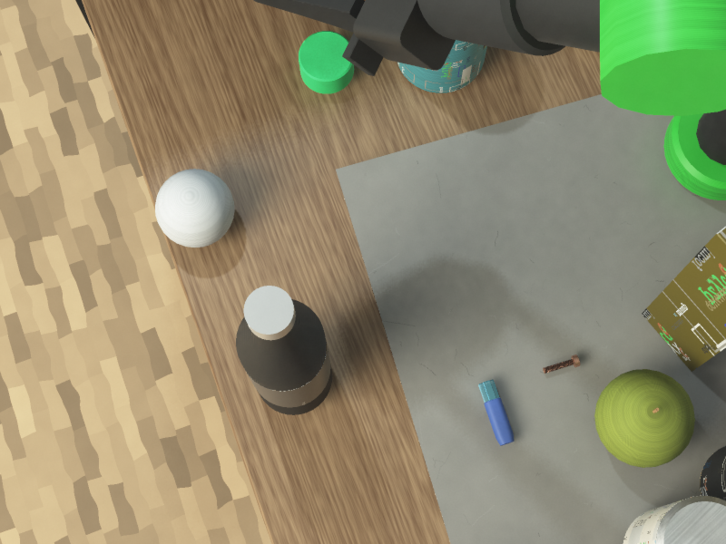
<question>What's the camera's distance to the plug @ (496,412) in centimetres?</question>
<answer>93.5 centimeters</answer>
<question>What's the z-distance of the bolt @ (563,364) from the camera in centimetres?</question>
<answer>94.9 centimeters</answer>
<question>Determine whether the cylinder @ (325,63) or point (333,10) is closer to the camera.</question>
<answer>point (333,10)</answer>
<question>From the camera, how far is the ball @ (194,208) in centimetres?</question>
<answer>93.2 centimeters</answer>
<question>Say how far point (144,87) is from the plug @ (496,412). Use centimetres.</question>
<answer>39.4 centimeters</answer>
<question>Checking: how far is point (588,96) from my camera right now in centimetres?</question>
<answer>101.6 centimeters</answer>
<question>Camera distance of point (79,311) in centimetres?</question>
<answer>163.4 centimeters</answer>
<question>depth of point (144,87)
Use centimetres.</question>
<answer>102.2 centimeters</answer>
